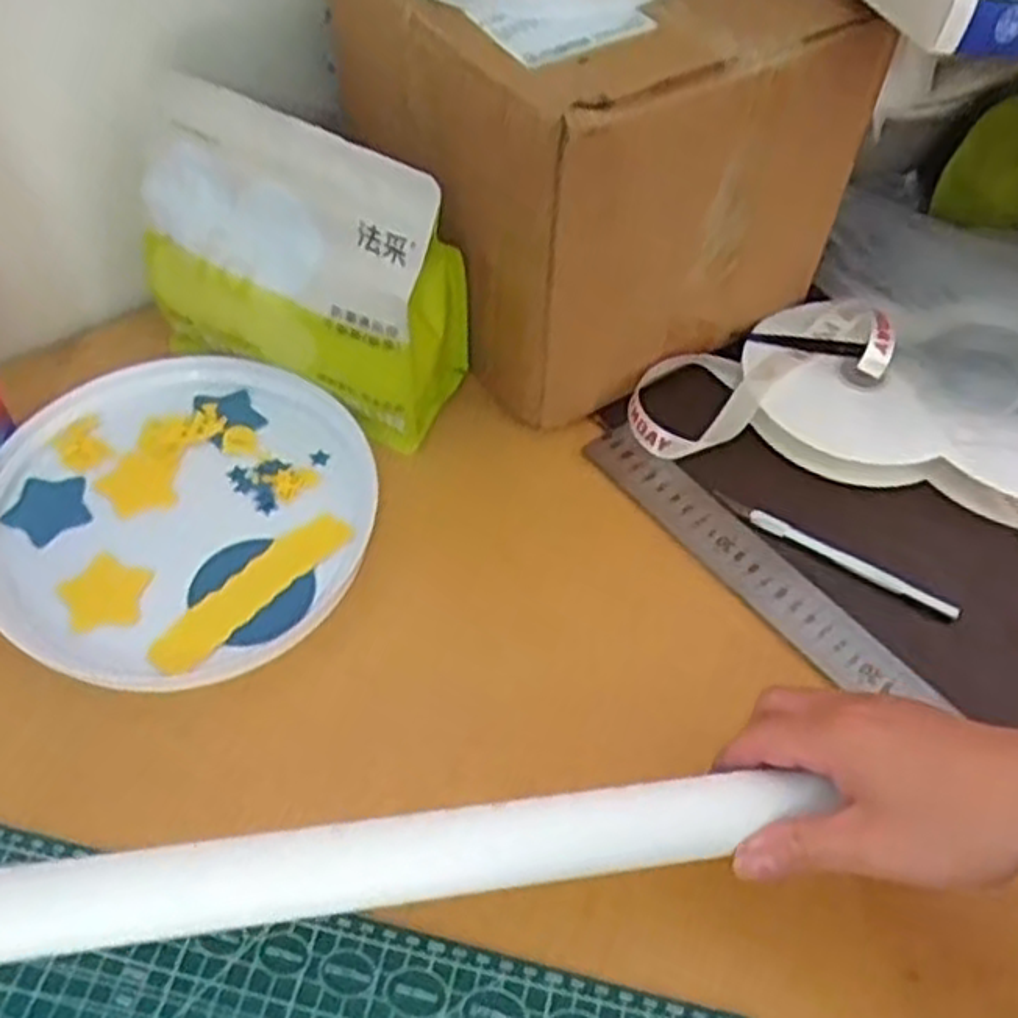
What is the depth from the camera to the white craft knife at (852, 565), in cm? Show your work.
Opposite edges: (716, 497), (959, 617)
Physical span parallel to the image plane ≈ 15.1 cm
Apparent span = √((959 - 716)² + (617 - 497)²) = 271 px
Focal length ≈ 980 px
Depth = focal length × physical span / apparent span = 980 × 15.1 / 271 = 54.6 cm
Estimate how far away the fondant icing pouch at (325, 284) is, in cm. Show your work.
Opposite edges: (140, 192), (468, 335)
Physical span parallel to the image plane ≈ 19.7 cm
Apparent span = √((468 - 140)² + (335 - 192)²) = 358 px
Depth = focal length × physical span / apparent span = 980 × 19.7 / 358 = 53.9 cm
